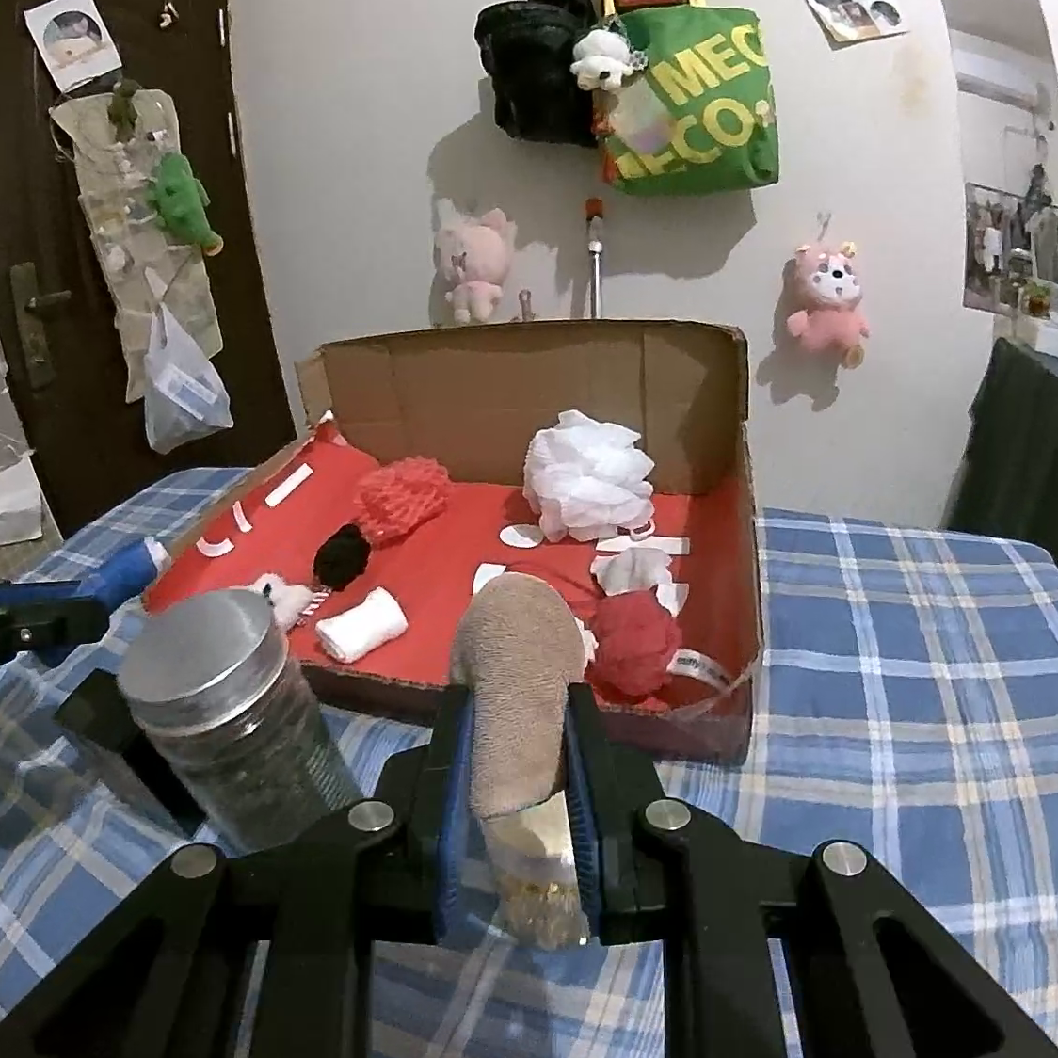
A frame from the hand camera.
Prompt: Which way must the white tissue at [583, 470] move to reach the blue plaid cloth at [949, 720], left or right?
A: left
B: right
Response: B

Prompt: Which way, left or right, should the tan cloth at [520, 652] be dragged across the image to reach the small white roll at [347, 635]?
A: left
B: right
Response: A

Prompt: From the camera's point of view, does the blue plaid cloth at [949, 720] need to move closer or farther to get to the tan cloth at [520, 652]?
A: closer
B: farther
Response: A

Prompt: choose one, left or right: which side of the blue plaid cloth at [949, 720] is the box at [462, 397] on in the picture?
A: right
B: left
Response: B

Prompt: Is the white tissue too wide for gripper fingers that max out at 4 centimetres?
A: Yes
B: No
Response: A

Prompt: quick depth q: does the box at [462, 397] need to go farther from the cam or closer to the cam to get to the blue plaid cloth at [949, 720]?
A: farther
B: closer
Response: B

